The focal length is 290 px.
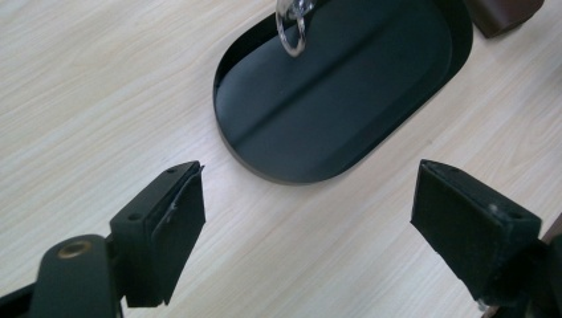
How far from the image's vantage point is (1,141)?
0.765ft

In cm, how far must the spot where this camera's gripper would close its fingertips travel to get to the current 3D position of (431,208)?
4.5

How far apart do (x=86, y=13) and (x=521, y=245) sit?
0.346 metres

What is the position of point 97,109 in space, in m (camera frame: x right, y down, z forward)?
(-0.161, -0.044, 0.250)

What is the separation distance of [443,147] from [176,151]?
26.4cm

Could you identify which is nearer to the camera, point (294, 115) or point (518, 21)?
point (294, 115)

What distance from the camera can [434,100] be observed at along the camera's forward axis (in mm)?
307

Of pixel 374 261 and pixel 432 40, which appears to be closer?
pixel 374 261

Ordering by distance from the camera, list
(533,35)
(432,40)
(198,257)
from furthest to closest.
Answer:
(533,35) > (432,40) > (198,257)

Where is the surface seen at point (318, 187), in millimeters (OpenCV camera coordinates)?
(35, 26, 268)

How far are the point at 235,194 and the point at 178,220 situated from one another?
17.8cm

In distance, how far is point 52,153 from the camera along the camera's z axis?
0.237m

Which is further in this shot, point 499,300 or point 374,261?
point 374,261

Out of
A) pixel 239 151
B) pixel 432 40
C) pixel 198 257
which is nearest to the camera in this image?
pixel 198 257

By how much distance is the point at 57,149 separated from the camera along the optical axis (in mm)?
239

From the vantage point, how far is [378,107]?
0.293 m

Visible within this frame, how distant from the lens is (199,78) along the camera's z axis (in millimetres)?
270

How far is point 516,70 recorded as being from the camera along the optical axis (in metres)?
0.333

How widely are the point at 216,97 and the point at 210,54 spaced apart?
1.77 inches

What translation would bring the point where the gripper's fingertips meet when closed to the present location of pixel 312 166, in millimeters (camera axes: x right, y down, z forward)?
(19, -1, 157)

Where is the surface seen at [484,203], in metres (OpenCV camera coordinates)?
(0.050, 0.011, 0.070)

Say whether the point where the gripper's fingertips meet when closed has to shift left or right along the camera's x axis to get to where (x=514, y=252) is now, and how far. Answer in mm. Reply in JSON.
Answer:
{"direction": "right", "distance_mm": 44}

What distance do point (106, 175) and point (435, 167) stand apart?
0.809ft

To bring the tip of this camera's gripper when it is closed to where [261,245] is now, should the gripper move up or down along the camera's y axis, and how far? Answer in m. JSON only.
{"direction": "down", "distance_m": 0.068}

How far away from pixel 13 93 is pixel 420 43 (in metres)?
0.395

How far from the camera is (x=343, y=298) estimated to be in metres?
0.251

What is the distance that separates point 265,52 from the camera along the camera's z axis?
284 millimetres
